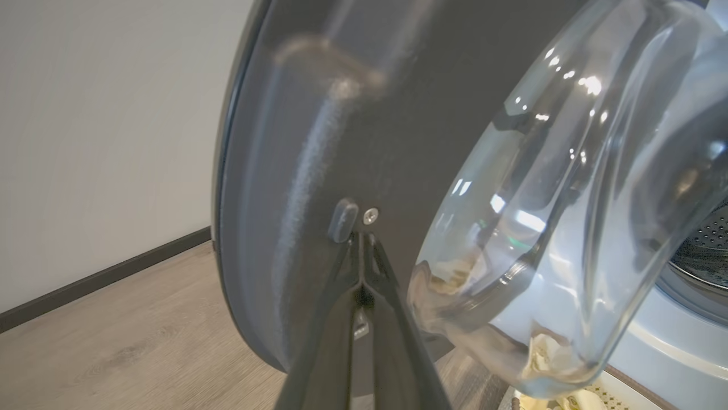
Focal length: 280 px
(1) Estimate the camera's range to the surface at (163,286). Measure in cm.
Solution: About 68.1 cm
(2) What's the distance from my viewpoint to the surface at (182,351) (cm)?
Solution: About 56.0 cm
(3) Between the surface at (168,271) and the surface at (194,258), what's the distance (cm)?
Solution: About 6.7 cm
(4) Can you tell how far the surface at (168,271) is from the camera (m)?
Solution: About 0.720 m
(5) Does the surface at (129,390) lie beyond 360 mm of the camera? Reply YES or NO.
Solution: YES
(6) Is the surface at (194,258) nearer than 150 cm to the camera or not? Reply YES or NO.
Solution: YES
